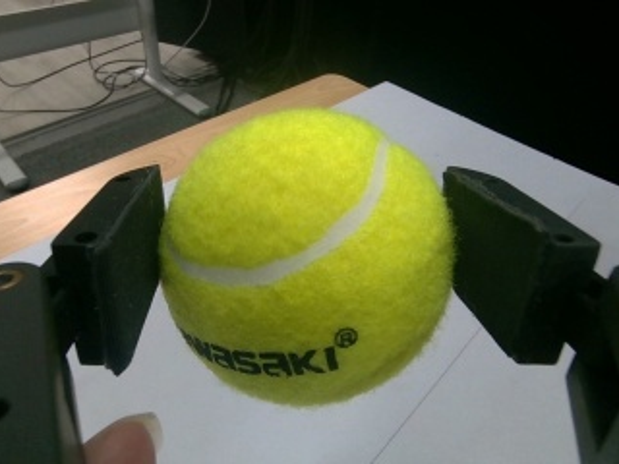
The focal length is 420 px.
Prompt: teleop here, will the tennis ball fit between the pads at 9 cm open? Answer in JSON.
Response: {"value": true}

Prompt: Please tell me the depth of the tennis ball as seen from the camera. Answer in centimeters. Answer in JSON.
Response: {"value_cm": 6.5}

